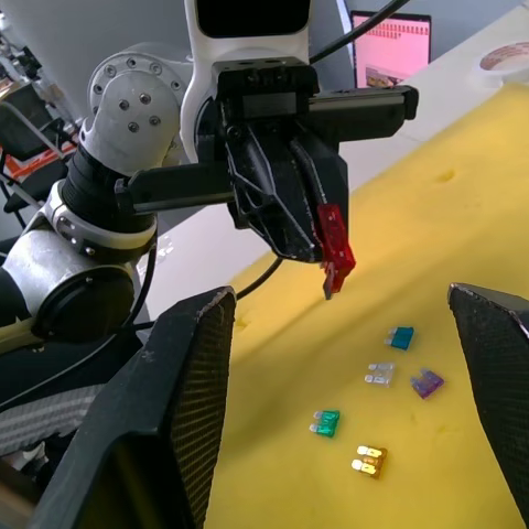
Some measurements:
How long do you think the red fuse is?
2.2 cm
